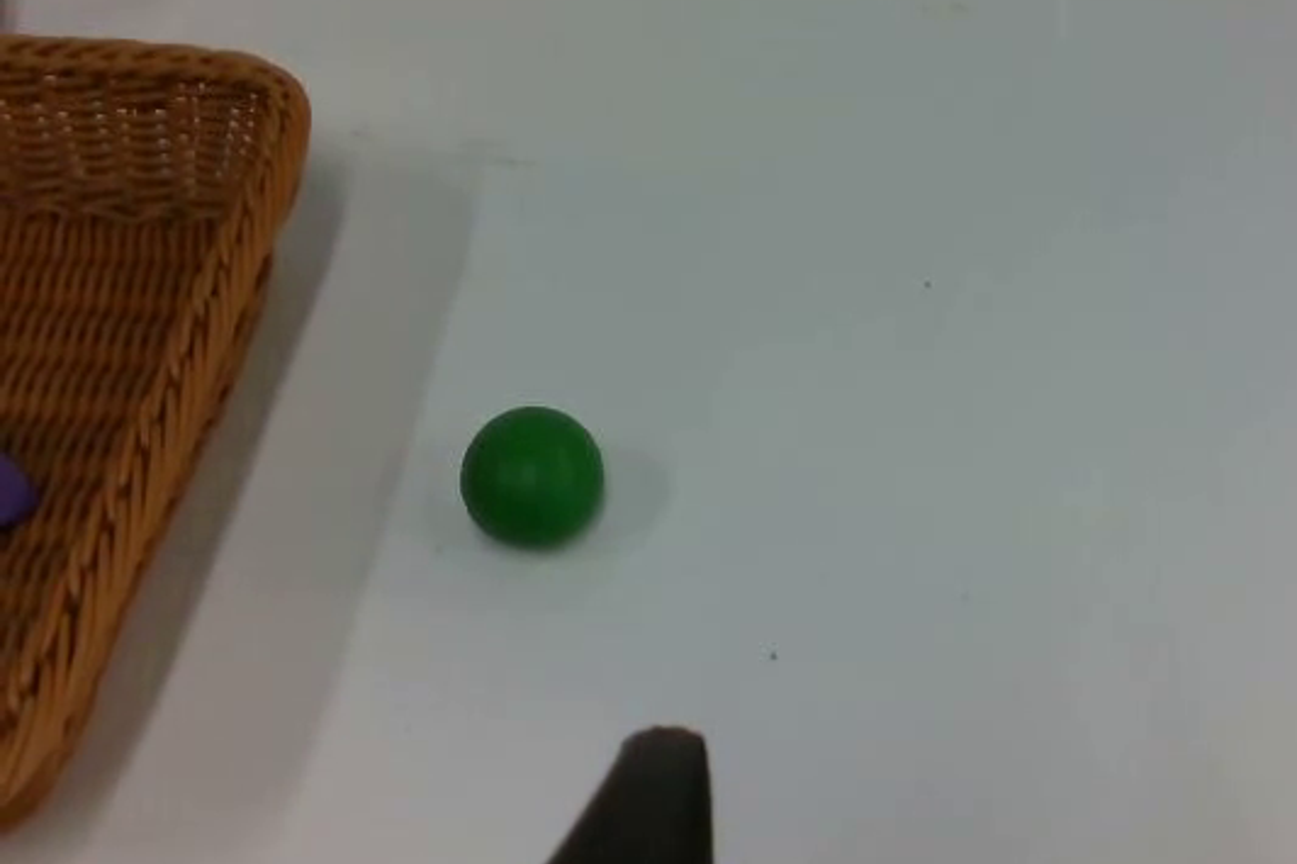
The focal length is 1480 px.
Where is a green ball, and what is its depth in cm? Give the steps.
Pixel: (529, 478)
Opposite edges: (461, 478), (604, 478)
Apparent size = 604 - 461 = 143 px
Physical size ≈ 4.4 cm
Depth = focal length × physical size / apparent size = 1480 × 4.4 / 143 = 45.5 cm
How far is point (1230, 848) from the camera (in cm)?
41.2
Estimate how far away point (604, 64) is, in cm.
64.6
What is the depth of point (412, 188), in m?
0.591
